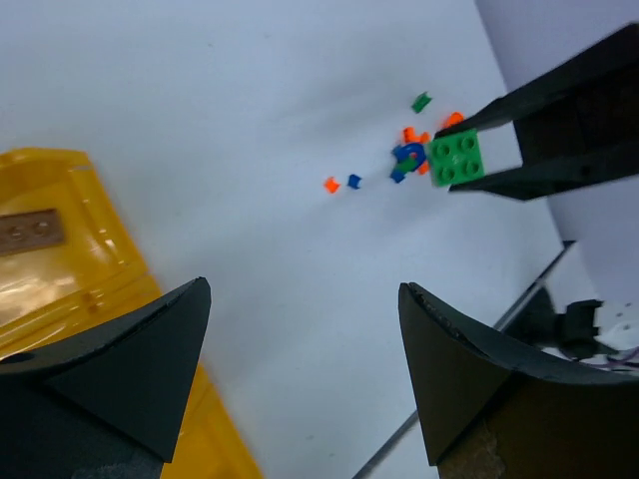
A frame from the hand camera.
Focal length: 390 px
Question: How far back from the lens is the surface at x=155, y=19?
(a) 41.8 cm
(b) 69.0 cm
(c) 25.4 cm
(d) 15.4 cm
Answer: a

Question: If I'm looking through this camera, how far away is the surface at x=148, y=271?
(a) 17.2 cm
(b) 35.5 cm
Answer: b

Question: What's the camera depth reading for the surface at x=574, y=298?
(a) 131.2 cm
(b) 84.0 cm
(c) 53.8 cm
(d) 34.5 cm
Answer: b

Question: Can you see whether the surface at x=221, y=104 or the surface at x=140, y=293 is farther from the camera?
(a) the surface at x=221, y=104
(b) the surface at x=140, y=293
Answer: a

Question: The surface at x=29, y=205 and the surface at x=269, y=390: which of them is farther from the lens?
(a) the surface at x=29, y=205
(b) the surface at x=269, y=390
Answer: b

